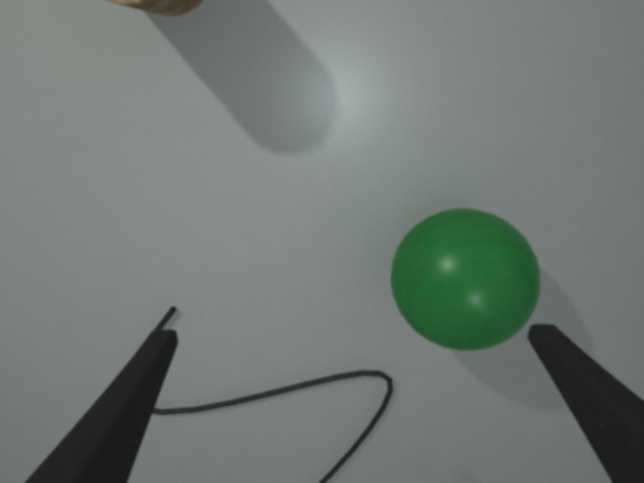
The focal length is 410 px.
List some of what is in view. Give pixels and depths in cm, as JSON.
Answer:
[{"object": "ball", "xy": [466, 279], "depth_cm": 16.4}]

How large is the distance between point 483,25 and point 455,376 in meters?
0.201

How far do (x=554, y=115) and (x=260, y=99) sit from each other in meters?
0.140

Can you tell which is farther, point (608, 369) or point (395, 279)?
point (608, 369)

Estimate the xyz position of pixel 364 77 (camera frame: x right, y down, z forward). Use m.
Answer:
(0.019, -0.075, 0.189)

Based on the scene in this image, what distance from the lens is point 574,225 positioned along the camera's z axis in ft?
0.731

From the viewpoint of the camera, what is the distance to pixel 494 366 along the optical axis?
262 millimetres

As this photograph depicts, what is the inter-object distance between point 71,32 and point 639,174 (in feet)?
0.918

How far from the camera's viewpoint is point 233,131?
197 mm

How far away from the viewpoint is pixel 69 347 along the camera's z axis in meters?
0.247

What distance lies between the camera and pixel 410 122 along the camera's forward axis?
19.8 centimetres

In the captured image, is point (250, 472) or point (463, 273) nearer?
point (463, 273)

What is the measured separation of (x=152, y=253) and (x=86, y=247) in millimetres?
35

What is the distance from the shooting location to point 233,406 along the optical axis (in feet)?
0.887

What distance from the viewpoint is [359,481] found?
0.304m

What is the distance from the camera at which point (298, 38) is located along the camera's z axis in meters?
0.181

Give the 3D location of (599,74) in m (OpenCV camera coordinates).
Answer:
(0.129, -0.077, 0.191)

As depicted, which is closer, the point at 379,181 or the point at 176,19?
the point at 176,19
